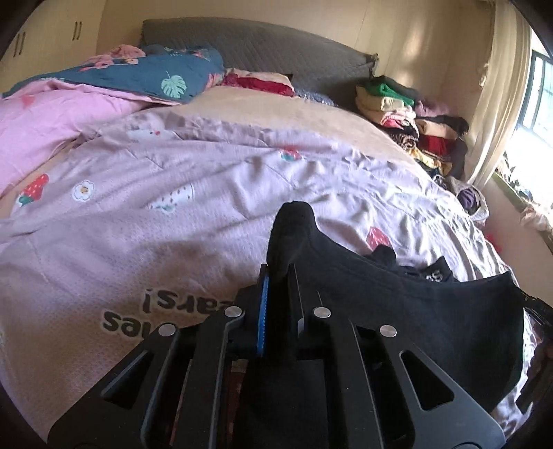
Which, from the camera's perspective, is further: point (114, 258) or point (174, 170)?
point (174, 170)

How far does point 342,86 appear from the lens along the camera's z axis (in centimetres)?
149.5

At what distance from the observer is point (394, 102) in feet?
3.88

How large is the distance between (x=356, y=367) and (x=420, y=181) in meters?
0.64

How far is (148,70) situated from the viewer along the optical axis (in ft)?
1.60

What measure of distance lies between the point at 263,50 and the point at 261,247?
1.78 meters

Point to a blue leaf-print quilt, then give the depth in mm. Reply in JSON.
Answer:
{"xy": [145, 74], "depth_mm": 479}

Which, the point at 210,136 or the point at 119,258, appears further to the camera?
the point at 210,136

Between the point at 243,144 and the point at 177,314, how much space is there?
330mm

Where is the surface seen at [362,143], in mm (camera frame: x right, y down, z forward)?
(340, -303, 755)

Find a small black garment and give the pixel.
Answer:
[397, 311]

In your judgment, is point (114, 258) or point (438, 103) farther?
point (438, 103)

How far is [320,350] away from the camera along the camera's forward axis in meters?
0.06

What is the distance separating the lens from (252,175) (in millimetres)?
315

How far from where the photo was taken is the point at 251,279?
18.8cm

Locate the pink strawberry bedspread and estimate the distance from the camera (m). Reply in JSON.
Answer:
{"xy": [172, 214], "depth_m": 0.215}

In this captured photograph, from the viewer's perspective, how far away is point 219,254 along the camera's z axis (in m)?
0.20

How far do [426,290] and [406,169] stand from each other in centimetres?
44.5

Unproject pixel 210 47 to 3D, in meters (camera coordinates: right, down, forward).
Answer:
(-0.500, -1.319, 1.177)

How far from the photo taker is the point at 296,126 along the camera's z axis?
68.8cm
